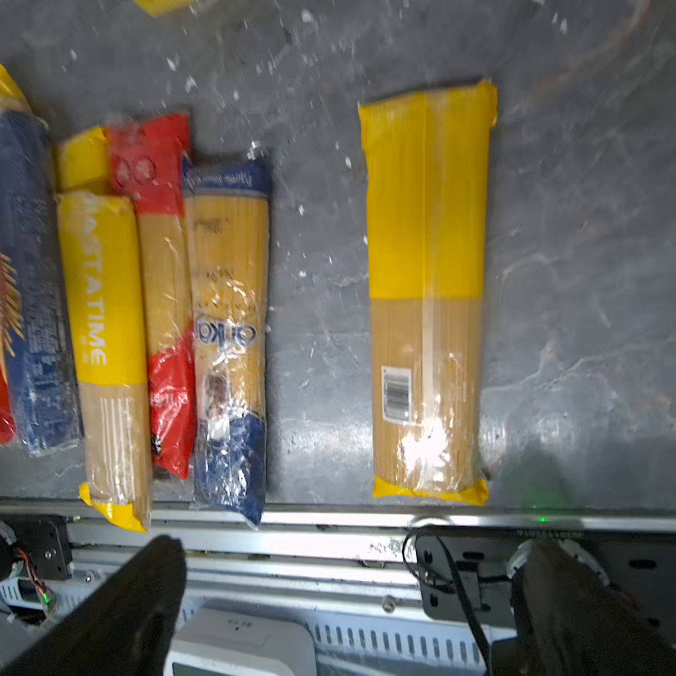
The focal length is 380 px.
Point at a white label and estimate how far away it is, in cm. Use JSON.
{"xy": [395, 376], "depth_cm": 27.0}
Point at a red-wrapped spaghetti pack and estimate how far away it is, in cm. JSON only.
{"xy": [147, 146], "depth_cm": 30.3}
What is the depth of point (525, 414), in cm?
27.6
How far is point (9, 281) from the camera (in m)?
0.32
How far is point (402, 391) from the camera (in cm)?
26.9
